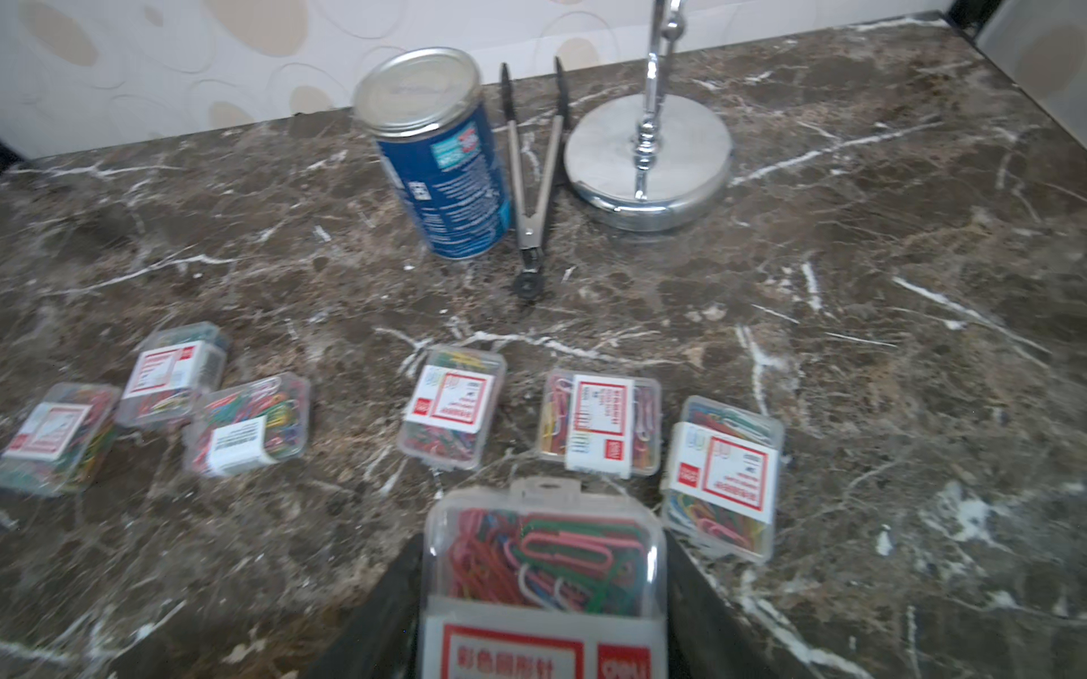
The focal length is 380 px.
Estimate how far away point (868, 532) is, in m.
0.20
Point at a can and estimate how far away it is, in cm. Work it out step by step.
Position in the image: (420, 109)
Edge pixels: (382, 167), (493, 142)
Span in pixels = sqrt((493 - 382)^2 + (167 - 142)^2) = 114 px
Physical span ≈ 7.6 cm
Distance = focal length * physical span / span in pixels = 380 * 7.6 / 114 = 25.3 cm
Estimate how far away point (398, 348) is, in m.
0.29
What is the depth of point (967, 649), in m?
0.17
